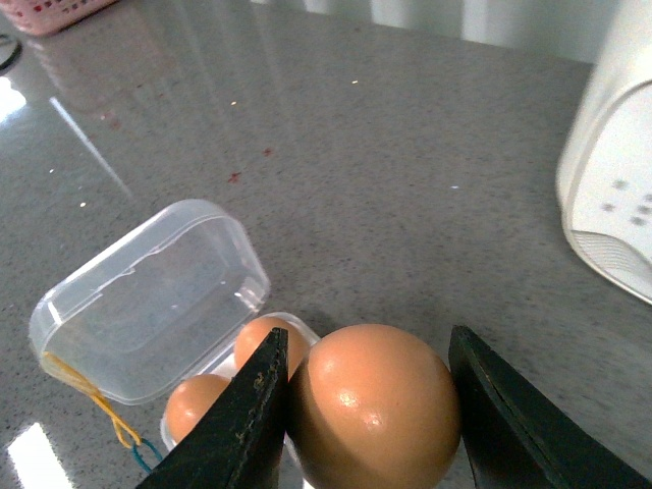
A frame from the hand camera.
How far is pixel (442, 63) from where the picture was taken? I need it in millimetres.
461 millimetres

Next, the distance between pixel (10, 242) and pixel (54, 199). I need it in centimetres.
6.6 centimetres

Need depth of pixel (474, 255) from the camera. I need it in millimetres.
296 millimetres

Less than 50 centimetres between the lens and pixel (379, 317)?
yes

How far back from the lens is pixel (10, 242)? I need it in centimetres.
43.1 centimetres

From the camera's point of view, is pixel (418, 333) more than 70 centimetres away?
no

